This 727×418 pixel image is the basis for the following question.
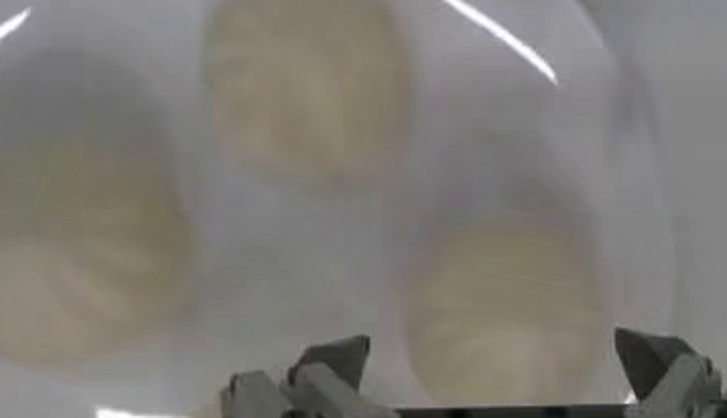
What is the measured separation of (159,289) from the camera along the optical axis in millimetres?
274

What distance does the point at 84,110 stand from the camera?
274 mm

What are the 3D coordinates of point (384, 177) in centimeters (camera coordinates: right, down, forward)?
(1.0, -1.3, 28.1)

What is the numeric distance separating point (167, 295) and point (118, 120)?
0.070 metres

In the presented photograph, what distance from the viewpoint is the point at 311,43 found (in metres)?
0.282

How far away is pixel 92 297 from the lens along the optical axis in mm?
271

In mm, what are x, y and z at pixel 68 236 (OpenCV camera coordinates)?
(-108, 10, 271)

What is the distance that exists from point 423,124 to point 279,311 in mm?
96

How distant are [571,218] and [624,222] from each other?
23 millimetres

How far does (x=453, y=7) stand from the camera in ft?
0.919

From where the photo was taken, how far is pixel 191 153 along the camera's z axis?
0.278m

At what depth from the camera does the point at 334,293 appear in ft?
0.909

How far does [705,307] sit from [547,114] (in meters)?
0.115

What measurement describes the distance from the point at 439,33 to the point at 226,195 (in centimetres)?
11.0

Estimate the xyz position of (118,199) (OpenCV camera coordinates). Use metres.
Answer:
(-0.091, -0.004, 0.274)

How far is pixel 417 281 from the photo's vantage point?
27.9 cm

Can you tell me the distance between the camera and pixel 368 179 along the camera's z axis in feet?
0.921

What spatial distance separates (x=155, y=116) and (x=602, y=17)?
0.198m
